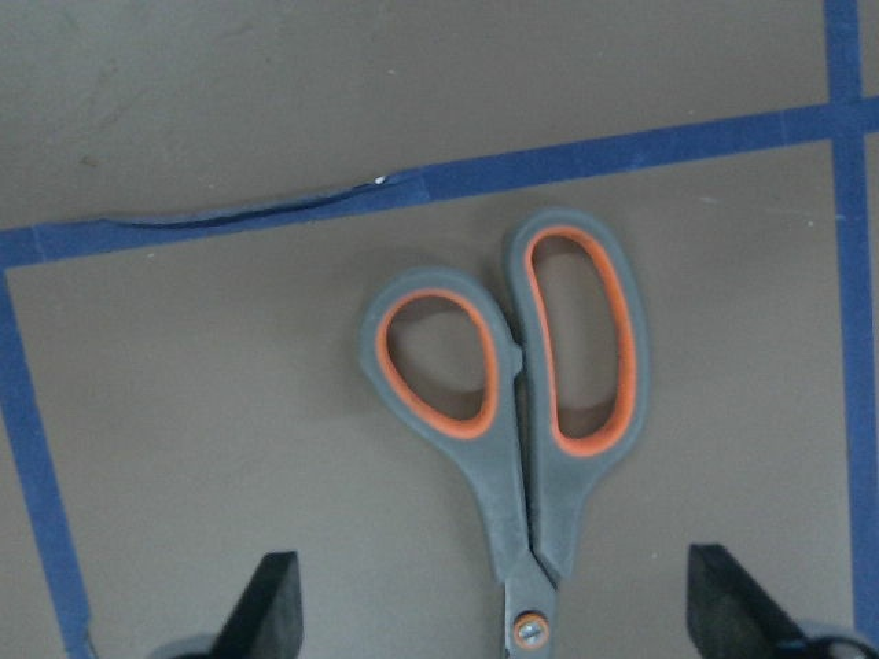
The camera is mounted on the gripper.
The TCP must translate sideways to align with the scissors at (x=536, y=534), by 1.5 cm to the right.
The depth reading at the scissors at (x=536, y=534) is 18.2 cm.
